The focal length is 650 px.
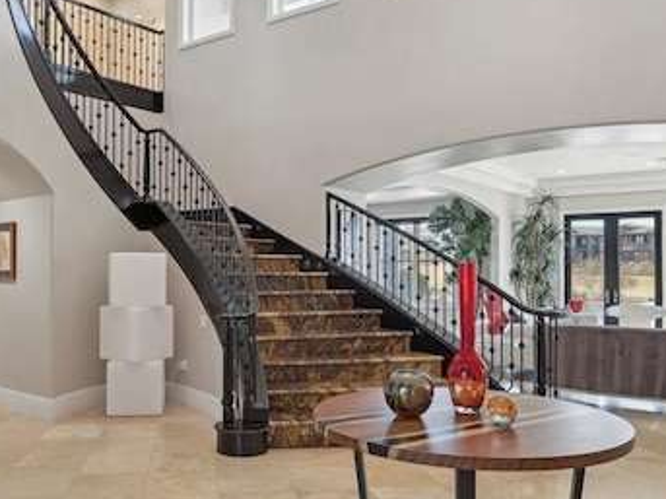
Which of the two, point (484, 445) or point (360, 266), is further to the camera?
point (360, 266)

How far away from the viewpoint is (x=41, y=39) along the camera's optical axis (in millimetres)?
6312

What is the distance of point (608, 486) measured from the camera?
446 centimetres

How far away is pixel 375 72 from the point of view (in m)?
6.87

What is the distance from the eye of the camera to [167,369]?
22.6ft

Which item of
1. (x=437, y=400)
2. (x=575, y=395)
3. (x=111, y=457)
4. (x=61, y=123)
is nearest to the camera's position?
(x=437, y=400)

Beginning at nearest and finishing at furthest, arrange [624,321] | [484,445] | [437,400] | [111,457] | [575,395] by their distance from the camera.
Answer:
1. [484,445]
2. [437,400]
3. [111,457]
4. [575,395]
5. [624,321]

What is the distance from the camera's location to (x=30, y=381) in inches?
239

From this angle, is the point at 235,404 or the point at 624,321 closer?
the point at 235,404

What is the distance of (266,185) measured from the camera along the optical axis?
7.56 m

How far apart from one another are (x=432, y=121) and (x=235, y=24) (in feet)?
9.57

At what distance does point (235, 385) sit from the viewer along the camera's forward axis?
16.4 ft

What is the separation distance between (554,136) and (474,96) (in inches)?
31.7

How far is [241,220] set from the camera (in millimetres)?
7665

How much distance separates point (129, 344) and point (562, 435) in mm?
4506

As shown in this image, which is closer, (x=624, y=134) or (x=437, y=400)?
(x=437, y=400)

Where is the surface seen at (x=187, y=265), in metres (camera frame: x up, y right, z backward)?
(-0.14, -1.35, -5.86)

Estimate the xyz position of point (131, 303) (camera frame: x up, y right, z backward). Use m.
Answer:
(-0.51, -1.91, -5.96)

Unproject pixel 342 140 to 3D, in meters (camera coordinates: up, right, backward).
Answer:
(1.16, 0.08, -7.05)

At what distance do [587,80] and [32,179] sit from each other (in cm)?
499

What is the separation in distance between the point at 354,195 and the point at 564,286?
7.39 meters

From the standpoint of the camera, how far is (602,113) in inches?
225

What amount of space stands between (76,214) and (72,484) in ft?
9.72
